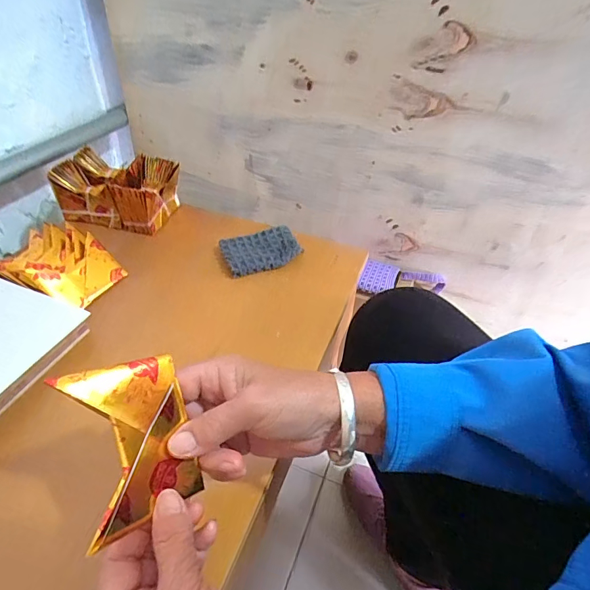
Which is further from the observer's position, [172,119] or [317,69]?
[172,119]

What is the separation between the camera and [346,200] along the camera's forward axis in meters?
0.766

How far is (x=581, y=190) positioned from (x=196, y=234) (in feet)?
1.969

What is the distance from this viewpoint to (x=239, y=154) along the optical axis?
77.9 cm

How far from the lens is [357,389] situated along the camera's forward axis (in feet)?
0.984

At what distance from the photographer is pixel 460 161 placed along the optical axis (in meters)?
0.676

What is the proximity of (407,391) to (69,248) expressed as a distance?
467mm

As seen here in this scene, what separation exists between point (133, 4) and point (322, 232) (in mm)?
477

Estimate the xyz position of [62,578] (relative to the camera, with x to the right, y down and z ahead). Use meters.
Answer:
(-0.173, 0.211, 0.309)

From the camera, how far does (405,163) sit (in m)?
0.706

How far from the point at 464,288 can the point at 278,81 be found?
0.496 m

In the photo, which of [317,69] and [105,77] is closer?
[317,69]

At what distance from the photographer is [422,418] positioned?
304 mm

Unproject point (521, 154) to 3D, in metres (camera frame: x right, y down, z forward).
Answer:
(0.348, -0.215, 0.638)

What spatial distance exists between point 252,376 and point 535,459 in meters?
0.207

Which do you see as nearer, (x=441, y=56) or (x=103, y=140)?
(x=441, y=56)

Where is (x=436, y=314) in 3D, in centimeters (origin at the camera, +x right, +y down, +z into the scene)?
(16.7, 2.3, 48.9)

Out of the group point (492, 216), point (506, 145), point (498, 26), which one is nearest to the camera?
point (498, 26)

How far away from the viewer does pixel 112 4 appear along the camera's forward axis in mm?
674

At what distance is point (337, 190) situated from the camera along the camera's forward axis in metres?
0.760

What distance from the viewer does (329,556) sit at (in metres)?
0.658

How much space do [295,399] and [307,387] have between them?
0.048 ft

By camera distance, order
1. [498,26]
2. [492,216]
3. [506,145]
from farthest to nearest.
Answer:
[492,216] > [506,145] > [498,26]
